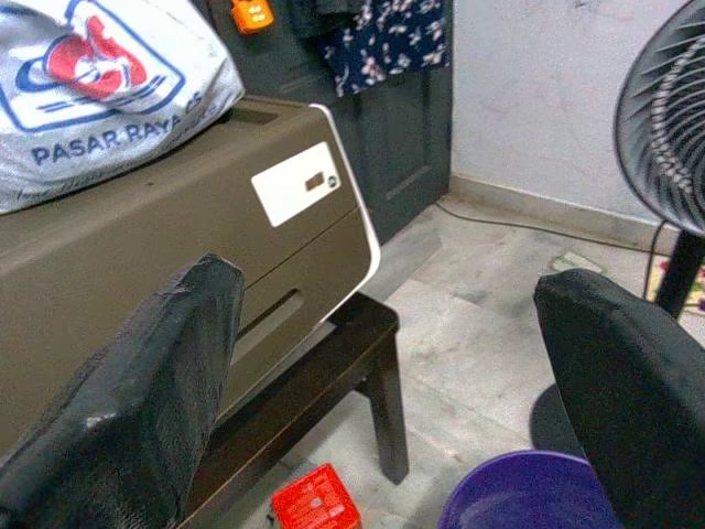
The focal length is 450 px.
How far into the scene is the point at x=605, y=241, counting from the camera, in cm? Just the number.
131.7
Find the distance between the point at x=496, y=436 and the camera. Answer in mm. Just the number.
902
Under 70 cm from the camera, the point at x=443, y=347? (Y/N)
N
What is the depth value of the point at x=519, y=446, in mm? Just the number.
881
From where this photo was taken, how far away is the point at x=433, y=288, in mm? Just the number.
1248
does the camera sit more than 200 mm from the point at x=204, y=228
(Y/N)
Y
